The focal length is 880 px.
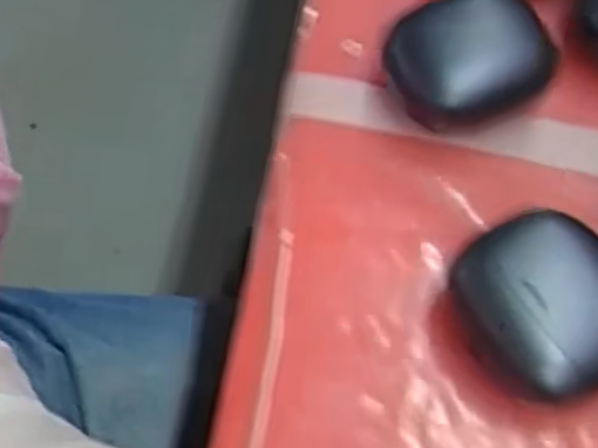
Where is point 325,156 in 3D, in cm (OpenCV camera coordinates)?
(0.9, -2.4, 30.6)

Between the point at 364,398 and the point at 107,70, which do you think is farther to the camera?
the point at 107,70

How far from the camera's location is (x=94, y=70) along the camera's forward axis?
1827 millimetres

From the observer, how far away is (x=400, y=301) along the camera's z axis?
10.96 inches

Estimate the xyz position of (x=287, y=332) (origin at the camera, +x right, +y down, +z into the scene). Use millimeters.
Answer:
(-4, 34, 277)

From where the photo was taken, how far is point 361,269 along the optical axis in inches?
11.15

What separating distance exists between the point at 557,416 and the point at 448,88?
11.0cm

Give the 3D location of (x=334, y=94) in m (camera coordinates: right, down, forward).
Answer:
(0.013, -0.047, 0.321)

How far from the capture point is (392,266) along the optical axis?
283 mm

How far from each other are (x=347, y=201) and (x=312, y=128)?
33 millimetres

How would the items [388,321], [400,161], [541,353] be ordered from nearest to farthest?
[541,353], [388,321], [400,161]

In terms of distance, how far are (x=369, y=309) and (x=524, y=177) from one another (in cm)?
7.4

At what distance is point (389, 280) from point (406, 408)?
41mm

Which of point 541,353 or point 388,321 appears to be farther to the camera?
point 388,321

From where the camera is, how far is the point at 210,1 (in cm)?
172.7

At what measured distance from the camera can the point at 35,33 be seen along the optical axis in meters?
1.911

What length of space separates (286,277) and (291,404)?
4.2 cm

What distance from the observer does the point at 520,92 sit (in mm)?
304

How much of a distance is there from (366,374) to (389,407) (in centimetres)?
1.2

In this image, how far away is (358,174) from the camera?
302 millimetres

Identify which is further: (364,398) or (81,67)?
(81,67)

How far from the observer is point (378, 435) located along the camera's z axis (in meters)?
0.261

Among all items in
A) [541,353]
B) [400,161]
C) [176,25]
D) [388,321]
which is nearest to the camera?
[541,353]
